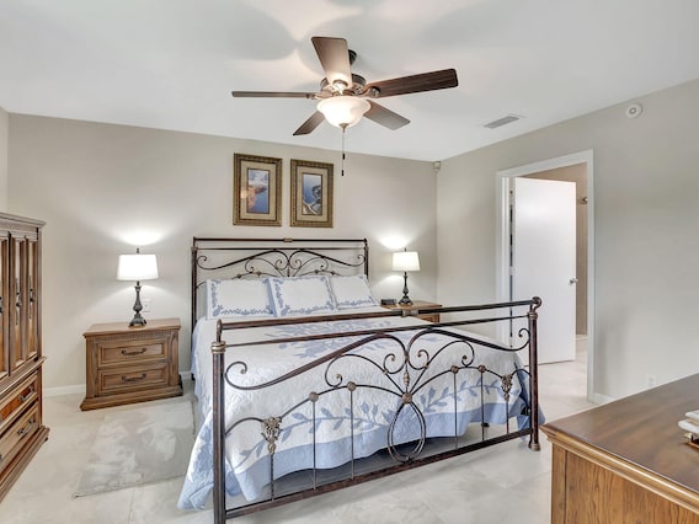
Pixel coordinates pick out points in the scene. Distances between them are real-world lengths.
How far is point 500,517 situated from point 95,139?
13.9ft

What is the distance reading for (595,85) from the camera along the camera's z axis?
111 inches

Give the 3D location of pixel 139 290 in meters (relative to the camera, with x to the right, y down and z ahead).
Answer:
(-1.99, 0.27, 3.40)

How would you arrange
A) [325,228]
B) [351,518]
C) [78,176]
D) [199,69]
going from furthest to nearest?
[325,228] → [78,176] → [199,69] → [351,518]

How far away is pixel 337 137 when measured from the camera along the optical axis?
3.95 meters

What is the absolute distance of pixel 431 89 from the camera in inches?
81.1

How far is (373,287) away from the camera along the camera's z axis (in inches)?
186

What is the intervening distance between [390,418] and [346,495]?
45 centimetres

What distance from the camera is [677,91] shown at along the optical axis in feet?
9.34

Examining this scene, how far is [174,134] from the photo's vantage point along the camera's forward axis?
3.66 m

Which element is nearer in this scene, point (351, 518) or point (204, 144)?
point (351, 518)

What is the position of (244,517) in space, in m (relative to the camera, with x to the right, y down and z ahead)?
(-0.52, 1.26, 1.80)

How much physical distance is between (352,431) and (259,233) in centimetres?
268

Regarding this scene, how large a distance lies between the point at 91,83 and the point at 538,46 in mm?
3035

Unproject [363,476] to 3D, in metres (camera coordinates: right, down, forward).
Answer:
(0.07, 1.10, 1.90)

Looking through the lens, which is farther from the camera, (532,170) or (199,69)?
(532,170)

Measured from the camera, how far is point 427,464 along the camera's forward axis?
6.82 ft

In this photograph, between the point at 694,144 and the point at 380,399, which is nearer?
the point at 380,399

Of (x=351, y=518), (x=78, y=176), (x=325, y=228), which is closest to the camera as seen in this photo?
(x=351, y=518)

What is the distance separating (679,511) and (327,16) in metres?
2.27

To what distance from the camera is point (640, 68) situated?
2.59 m

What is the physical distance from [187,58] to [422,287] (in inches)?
150

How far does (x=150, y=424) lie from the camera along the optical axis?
2.72 meters
